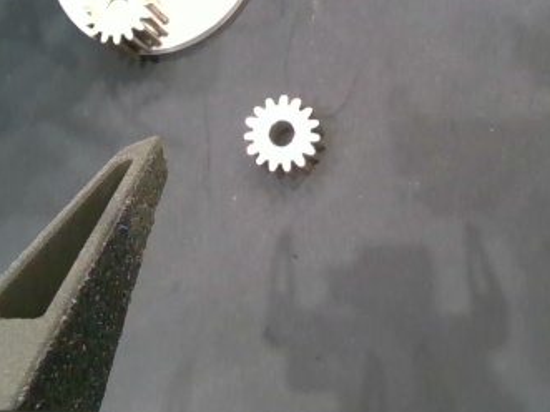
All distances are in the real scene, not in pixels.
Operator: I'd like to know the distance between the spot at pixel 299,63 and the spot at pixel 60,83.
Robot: 6.1 inches
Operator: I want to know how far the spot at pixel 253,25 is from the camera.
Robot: 12.9 inches
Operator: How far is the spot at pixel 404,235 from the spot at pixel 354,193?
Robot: 1.4 inches
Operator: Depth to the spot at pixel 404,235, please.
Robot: 11.8 inches
